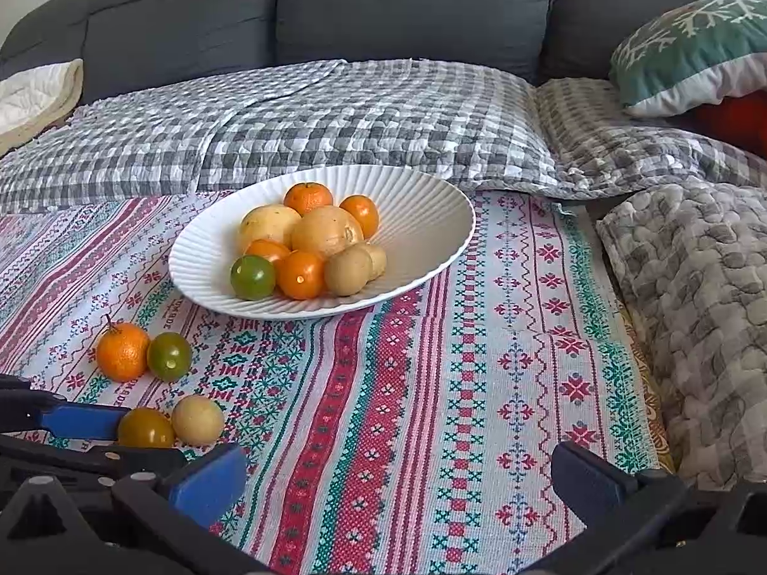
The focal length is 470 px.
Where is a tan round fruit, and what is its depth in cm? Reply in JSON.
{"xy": [326, 231], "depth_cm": 29.1}
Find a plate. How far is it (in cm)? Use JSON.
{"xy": [428, 222], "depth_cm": 33.3}
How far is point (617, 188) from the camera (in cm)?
34.1
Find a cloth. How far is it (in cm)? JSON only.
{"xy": [410, 422], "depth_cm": 22.9}
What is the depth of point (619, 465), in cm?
19.4
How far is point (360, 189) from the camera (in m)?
0.381
